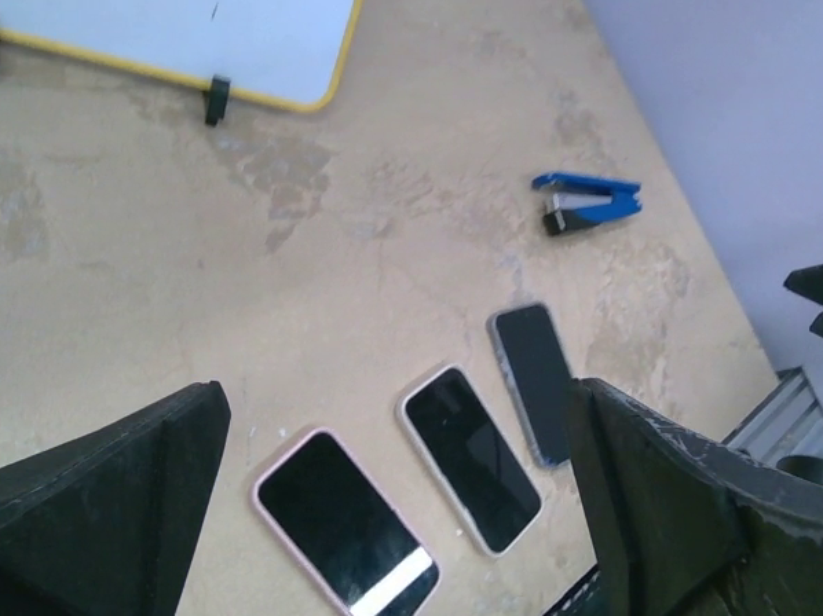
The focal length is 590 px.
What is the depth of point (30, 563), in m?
0.076
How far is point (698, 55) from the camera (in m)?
0.753
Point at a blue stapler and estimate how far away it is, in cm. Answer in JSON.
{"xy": [588, 202], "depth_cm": 64.5}
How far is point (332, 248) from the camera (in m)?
0.493
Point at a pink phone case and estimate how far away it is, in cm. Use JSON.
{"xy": [315, 431], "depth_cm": 42.6}
